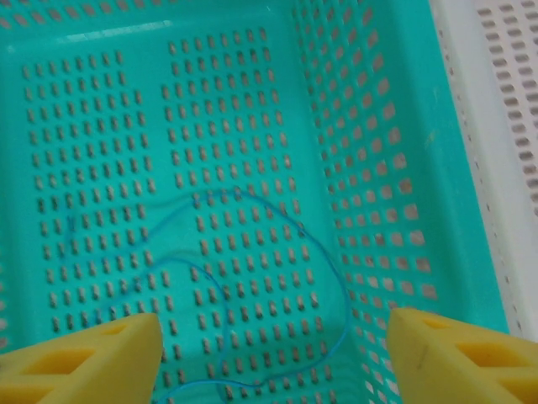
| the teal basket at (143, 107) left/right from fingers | 3.3 in left |
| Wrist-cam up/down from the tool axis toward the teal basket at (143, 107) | up |
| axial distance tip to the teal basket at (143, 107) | 6.1 in |
